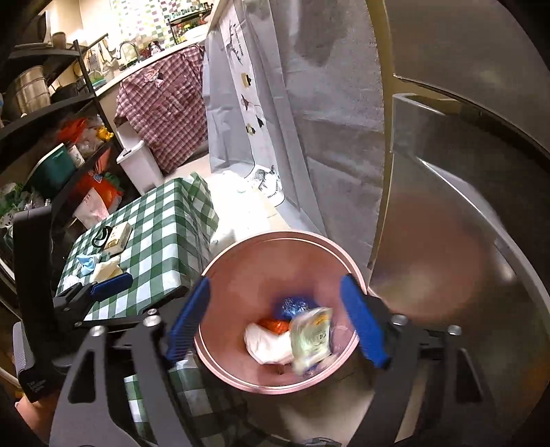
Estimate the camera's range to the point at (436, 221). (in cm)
Approximately 9.6 centimeters.
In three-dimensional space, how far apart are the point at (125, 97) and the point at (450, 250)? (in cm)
Approximately 150.6 centimeters.
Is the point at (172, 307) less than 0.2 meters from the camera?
Yes.
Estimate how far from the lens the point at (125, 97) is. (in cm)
Approximately 87.0 centimeters.
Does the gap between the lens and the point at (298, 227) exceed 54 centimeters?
Yes.
